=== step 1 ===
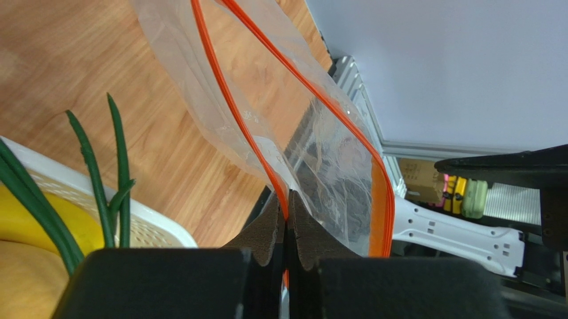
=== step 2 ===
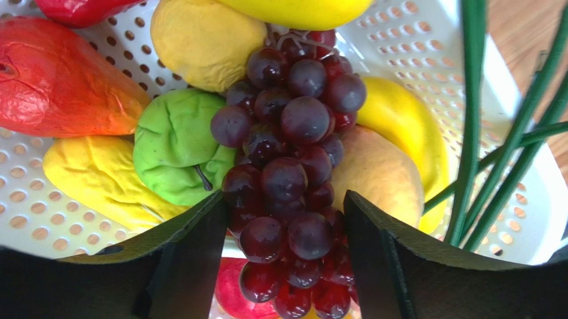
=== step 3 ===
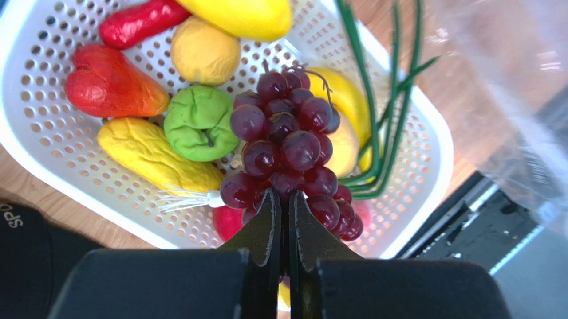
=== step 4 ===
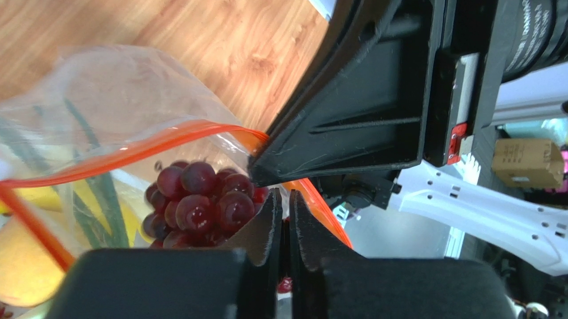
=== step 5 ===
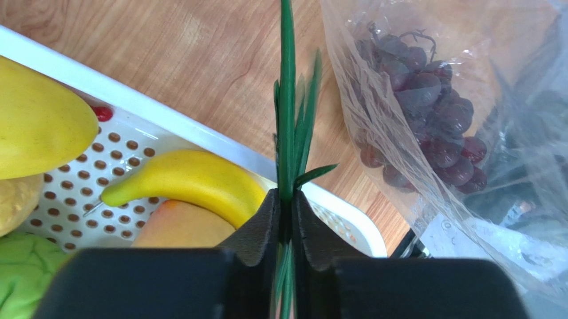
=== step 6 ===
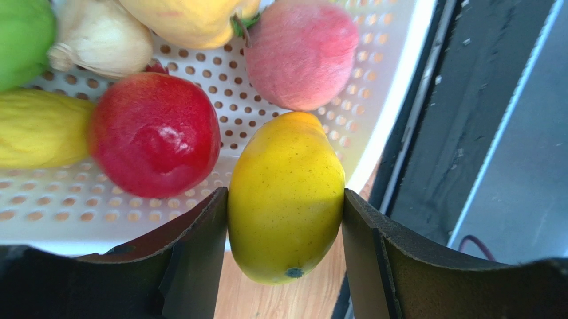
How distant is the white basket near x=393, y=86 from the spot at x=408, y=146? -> Approx. 6.5 inches
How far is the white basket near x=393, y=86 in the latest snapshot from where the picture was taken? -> Approx. 6.9 inches
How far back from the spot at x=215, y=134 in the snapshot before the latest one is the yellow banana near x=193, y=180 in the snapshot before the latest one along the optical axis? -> Approx. 2.1 inches
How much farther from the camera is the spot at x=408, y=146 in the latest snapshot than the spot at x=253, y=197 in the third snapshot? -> 6.9 inches
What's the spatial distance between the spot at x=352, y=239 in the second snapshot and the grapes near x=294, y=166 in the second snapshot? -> Approx. 1.7 inches
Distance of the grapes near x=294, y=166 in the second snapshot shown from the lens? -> Approx. 4.7 inches
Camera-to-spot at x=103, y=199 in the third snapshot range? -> Approx. 8.9 inches
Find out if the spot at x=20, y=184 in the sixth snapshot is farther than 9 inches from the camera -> Nope
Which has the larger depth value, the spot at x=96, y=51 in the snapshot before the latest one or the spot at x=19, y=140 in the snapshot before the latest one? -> The spot at x=96, y=51 in the snapshot before the latest one
